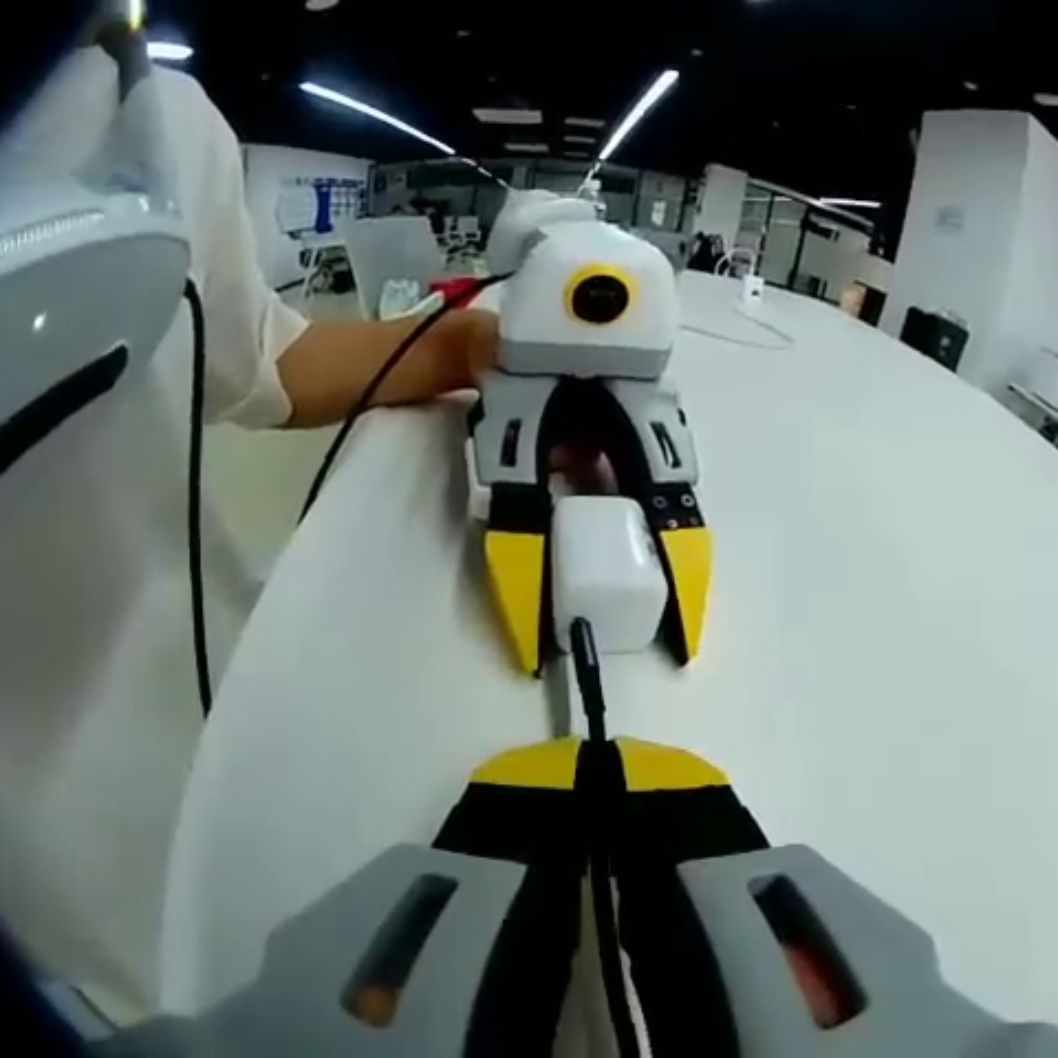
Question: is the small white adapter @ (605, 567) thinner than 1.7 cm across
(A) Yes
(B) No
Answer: B

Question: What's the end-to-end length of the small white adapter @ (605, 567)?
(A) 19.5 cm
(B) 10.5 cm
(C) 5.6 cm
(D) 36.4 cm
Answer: C

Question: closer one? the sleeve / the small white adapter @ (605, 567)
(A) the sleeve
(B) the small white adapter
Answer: B

